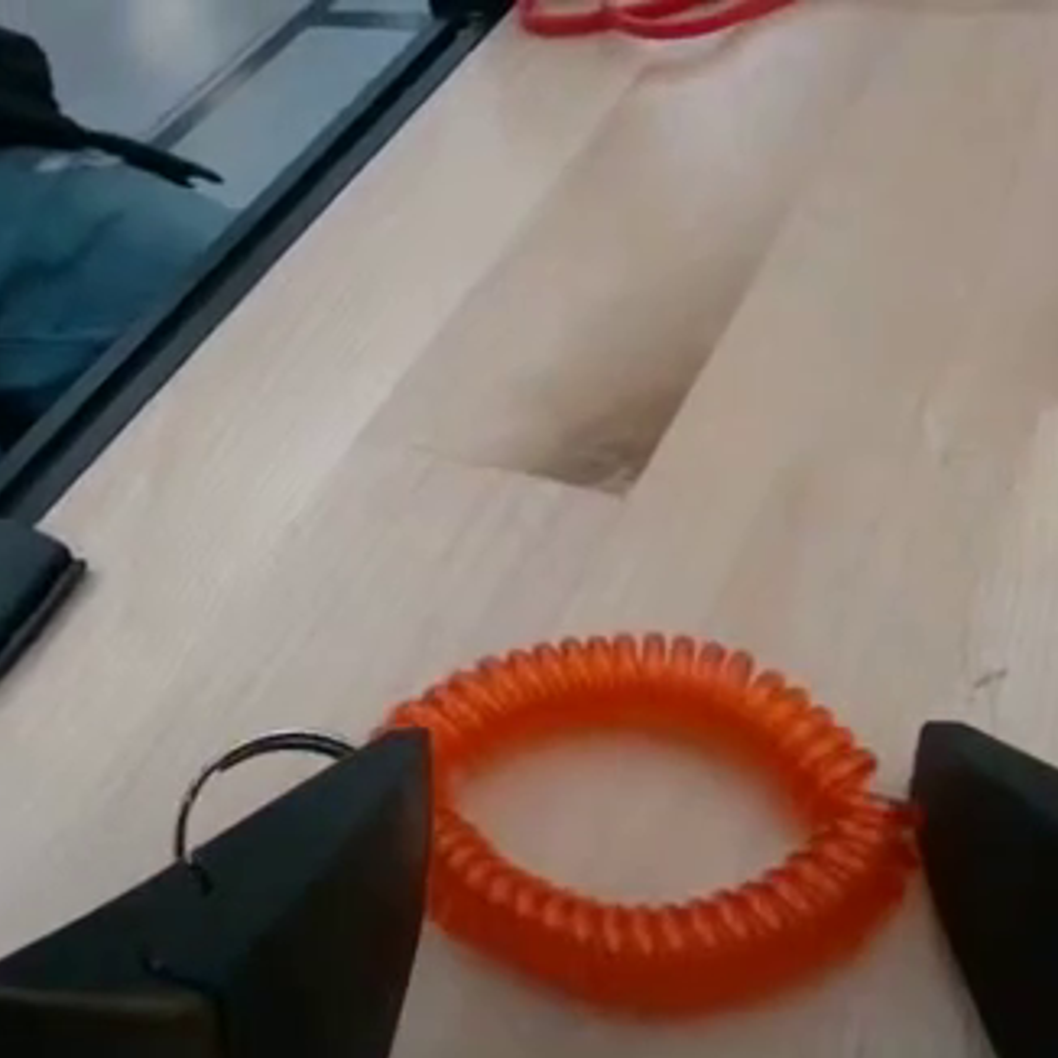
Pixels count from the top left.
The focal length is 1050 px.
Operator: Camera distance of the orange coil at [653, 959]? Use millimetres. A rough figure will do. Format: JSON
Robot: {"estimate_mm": 92}
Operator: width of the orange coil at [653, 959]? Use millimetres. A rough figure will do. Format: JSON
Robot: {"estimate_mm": 43}
